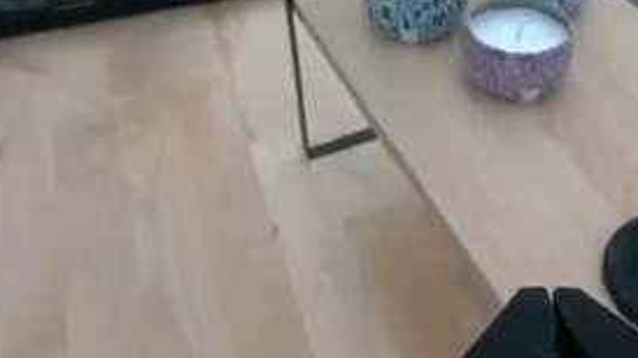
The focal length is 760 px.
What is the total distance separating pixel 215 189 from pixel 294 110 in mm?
104

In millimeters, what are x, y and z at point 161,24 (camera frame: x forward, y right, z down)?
(758, -143, -146)

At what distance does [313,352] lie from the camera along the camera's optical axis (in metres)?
0.488

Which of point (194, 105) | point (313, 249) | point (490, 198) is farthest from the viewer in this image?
point (194, 105)

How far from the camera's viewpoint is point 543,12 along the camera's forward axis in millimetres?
421

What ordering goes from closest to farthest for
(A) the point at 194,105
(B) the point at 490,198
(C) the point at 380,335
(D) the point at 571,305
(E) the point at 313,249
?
(D) the point at 571,305 → (B) the point at 490,198 → (C) the point at 380,335 → (E) the point at 313,249 → (A) the point at 194,105

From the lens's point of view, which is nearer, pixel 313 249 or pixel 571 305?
pixel 571 305

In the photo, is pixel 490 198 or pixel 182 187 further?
pixel 182 187

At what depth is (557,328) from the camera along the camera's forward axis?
87mm

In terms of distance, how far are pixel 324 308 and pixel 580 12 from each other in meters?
0.257

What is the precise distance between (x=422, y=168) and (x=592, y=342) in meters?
0.308

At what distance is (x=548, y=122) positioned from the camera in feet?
1.317

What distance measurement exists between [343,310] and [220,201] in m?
0.138

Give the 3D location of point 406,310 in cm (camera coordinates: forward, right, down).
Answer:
(50.3, 5.9, 8.8)

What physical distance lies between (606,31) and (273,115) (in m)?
0.295

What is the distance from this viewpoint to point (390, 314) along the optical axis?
1.644ft

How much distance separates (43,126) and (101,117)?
1.74 inches

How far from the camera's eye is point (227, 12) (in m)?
0.767

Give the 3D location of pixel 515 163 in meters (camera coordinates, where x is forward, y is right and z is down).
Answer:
(0.383, 0.103, -0.008)

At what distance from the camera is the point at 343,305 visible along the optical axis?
510 mm

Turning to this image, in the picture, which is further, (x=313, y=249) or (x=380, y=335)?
(x=313, y=249)

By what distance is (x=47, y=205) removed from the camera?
602mm

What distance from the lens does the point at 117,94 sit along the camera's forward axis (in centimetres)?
68.9
